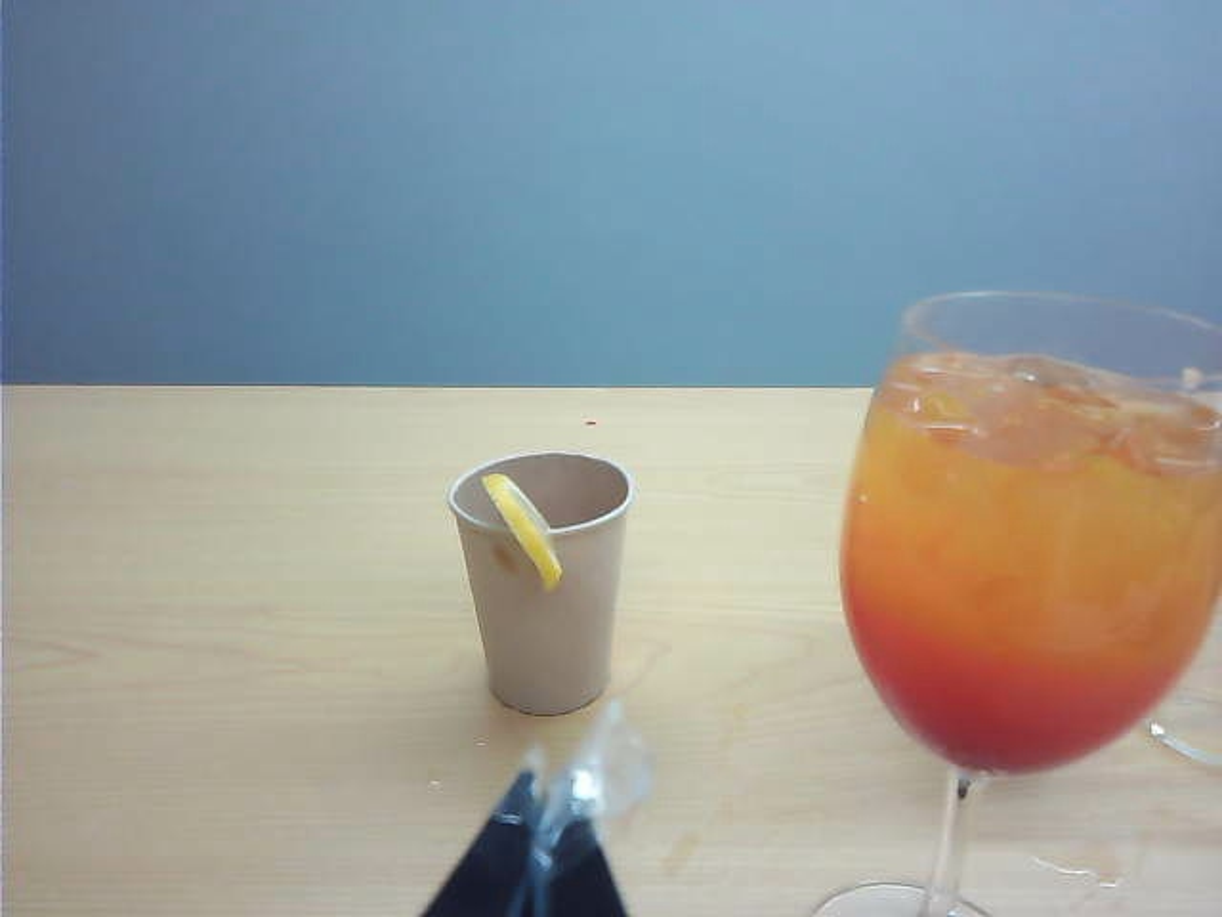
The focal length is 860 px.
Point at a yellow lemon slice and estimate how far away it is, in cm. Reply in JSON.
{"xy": [522, 530], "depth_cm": 30.2}
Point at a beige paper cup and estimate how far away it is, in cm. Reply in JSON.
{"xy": [547, 614], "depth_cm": 33.8}
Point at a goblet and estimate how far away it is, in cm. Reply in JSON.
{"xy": [1032, 574], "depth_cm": 16.0}
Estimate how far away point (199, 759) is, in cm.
34.2
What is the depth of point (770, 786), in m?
0.331
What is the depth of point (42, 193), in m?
0.676
